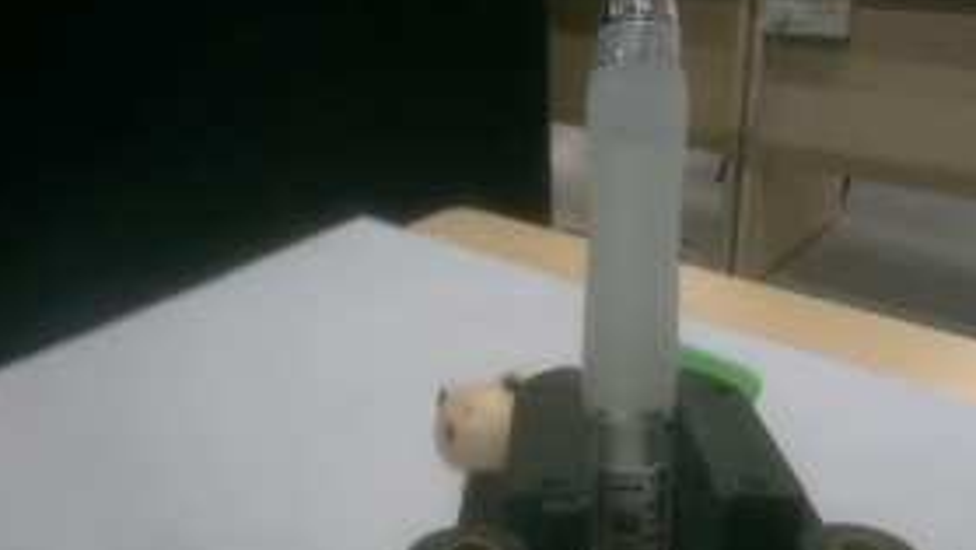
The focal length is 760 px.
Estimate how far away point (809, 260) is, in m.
2.020
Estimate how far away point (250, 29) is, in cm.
86.1
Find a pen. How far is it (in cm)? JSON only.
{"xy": [634, 89], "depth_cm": 8.3}
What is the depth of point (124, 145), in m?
0.782
